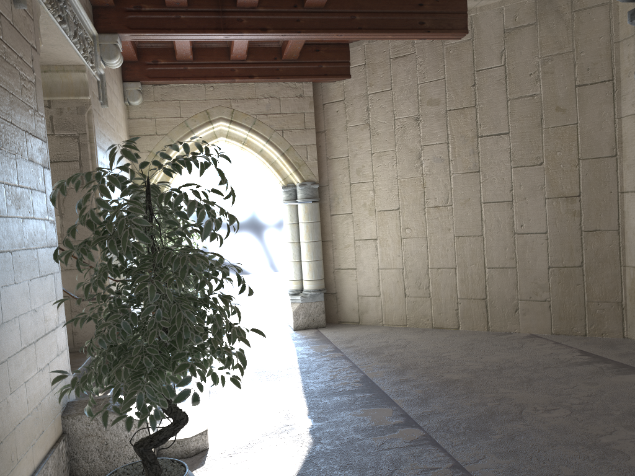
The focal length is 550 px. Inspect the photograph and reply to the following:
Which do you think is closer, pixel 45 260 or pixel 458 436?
pixel 45 260

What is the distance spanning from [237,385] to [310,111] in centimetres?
489

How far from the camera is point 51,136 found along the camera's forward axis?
4.10 m

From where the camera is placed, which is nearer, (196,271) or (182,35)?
(196,271)

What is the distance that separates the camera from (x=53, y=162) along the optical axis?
411 cm

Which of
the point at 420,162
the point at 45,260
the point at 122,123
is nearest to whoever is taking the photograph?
the point at 45,260

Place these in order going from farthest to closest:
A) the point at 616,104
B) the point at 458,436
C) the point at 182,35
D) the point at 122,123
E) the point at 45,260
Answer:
the point at 122,123
the point at 616,104
the point at 182,35
the point at 458,436
the point at 45,260

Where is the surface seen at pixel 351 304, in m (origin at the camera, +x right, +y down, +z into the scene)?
(0.42, 0.50, 6.73)

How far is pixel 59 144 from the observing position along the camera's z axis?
4.11 meters

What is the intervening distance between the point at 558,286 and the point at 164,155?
4.47 meters

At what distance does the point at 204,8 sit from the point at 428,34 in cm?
203

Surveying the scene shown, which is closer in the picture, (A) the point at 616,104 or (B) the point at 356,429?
(B) the point at 356,429

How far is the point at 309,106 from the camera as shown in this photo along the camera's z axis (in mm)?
6506

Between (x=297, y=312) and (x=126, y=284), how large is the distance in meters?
4.63

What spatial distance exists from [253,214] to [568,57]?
186 inches

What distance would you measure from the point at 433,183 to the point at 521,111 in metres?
1.14

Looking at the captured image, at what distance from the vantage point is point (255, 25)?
187 inches

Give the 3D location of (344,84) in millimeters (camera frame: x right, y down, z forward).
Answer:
(319, -2119, 6500)

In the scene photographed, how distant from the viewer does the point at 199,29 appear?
4.66 metres

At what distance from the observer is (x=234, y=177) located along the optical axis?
8.22 meters

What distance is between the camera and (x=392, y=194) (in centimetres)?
629

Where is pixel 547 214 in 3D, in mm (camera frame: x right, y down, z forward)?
(2263, -486, 5396)

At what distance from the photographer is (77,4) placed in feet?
12.3
